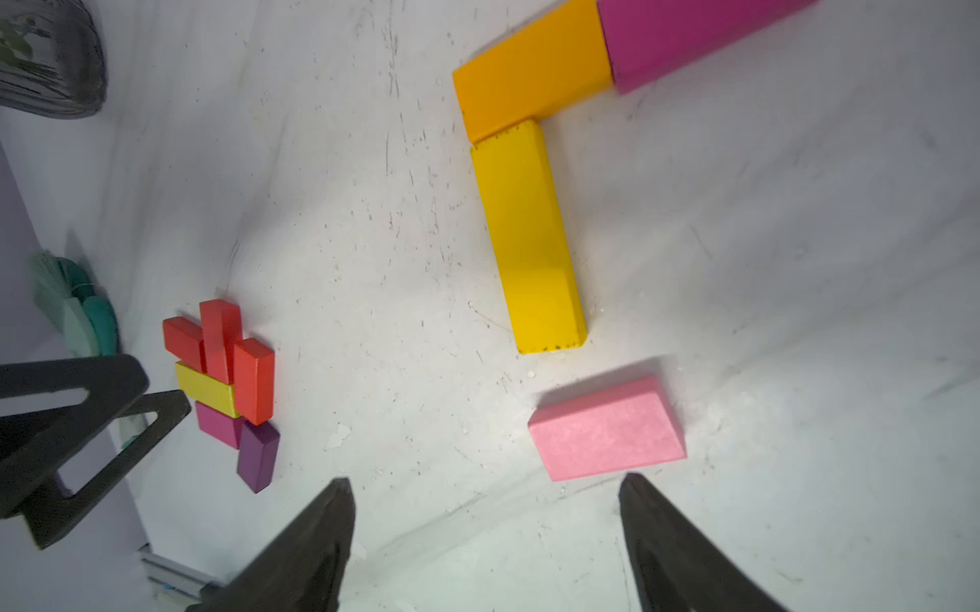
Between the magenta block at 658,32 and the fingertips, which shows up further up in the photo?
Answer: the magenta block at 658,32
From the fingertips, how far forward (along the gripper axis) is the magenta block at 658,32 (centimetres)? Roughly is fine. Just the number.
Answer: 8
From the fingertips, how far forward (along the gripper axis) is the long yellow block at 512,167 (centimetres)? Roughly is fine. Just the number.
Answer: 9
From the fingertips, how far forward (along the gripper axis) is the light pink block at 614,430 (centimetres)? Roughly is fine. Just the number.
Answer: 5
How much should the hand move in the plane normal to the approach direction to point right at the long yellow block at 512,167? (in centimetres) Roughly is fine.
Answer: right by 1, up by 7
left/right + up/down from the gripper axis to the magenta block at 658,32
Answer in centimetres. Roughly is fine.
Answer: right by 6, up by 11
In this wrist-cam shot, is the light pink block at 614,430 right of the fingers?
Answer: yes
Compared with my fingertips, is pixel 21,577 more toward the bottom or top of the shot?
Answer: bottom
